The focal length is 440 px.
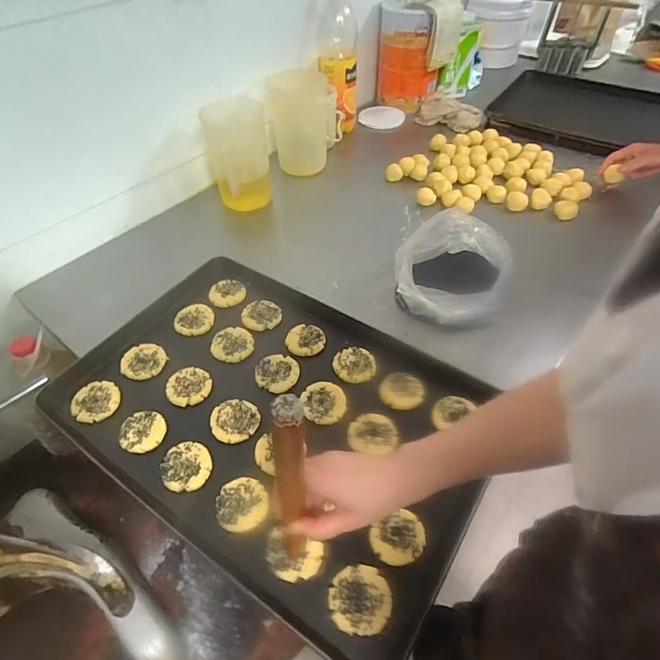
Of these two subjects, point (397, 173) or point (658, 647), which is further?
point (397, 173)

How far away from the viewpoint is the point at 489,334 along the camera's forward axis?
0.732 m

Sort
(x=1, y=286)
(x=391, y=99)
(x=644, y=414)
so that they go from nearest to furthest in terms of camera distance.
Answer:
(x=644, y=414)
(x=1, y=286)
(x=391, y=99)

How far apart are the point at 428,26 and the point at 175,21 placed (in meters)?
0.672

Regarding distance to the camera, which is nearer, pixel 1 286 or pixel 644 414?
pixel 644 414

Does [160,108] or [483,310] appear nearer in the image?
[483,310]

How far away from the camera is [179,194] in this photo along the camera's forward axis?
3.369 feet

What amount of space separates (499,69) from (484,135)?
17.96 inches

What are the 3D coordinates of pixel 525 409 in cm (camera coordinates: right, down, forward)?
(17.2, 6.9, 38.4)

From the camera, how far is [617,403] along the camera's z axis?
0.920 ft

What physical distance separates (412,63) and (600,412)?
4.004 feet

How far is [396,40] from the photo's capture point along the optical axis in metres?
1.182

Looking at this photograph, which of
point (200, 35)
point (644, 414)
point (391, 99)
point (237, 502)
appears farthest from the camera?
point (391, 99)

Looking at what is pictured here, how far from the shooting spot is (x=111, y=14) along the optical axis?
2.498 feet

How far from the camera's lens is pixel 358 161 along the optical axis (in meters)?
1.228

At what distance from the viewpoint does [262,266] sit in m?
1.095

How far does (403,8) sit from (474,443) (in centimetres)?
120.5

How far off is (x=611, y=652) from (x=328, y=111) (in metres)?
1.020

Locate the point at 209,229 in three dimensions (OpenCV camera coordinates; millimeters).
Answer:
(-286, -238, 1037)

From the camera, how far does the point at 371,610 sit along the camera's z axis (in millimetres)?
457

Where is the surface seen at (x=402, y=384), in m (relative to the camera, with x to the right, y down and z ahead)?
(0.106, 0.080, 0.645)

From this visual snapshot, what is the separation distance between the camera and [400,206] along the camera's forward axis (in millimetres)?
1180

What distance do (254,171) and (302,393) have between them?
51.8cm
